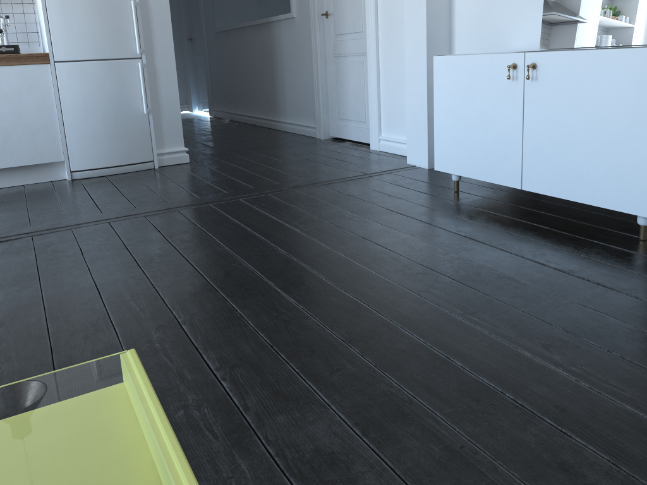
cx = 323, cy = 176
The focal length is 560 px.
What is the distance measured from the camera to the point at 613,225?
2343 millimetres

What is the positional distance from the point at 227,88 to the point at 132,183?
3.87m

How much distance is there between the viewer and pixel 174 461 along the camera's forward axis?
4229 mm

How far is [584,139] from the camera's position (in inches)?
87.4

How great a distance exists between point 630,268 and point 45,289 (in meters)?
2.04

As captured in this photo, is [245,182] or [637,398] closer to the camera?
[637,398]

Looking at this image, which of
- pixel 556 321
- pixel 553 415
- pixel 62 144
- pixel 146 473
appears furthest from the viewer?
pixel 146 473

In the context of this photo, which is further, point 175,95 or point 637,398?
point 175,95

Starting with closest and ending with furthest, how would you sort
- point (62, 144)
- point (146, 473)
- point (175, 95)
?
1. point (62, 144)
2. point (175, 95)
3. point (146, 473)

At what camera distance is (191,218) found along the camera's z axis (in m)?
2.79

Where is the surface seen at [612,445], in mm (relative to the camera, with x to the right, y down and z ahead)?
(554, 517, 1067)

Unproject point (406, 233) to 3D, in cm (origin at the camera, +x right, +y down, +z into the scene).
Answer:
(36, 25, 238)

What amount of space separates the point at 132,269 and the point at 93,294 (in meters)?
0.23

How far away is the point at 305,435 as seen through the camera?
3.74 ft

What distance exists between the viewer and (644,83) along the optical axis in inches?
77.8

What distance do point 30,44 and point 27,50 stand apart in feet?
0.17

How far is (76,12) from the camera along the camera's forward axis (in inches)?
147

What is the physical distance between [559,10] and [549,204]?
100 centimetres

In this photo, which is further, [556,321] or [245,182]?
[245,182]

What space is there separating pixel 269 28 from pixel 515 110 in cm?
395

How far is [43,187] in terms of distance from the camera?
3720mm

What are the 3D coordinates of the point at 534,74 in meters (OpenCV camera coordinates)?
(0.90, -0.44, 2.38)

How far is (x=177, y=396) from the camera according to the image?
4.25 feet
